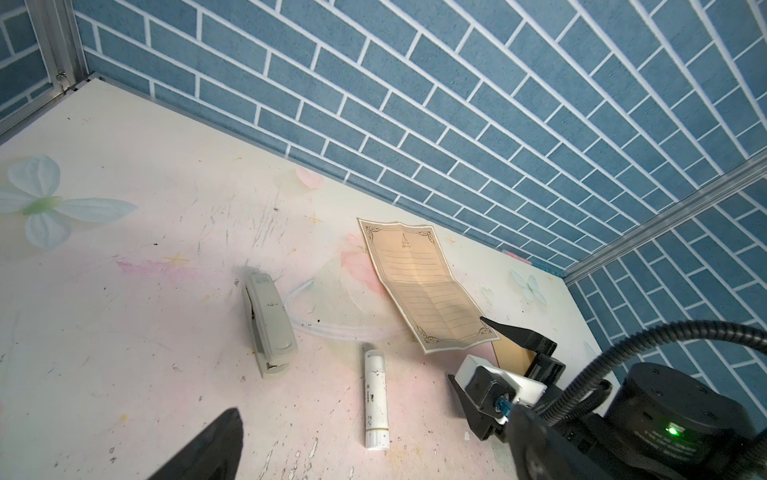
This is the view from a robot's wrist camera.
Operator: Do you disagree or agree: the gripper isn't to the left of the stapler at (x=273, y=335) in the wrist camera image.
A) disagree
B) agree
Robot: B) agree
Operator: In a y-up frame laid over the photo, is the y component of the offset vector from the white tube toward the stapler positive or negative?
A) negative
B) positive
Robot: B) positive
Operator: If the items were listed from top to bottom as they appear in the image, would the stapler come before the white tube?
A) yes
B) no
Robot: A) yes
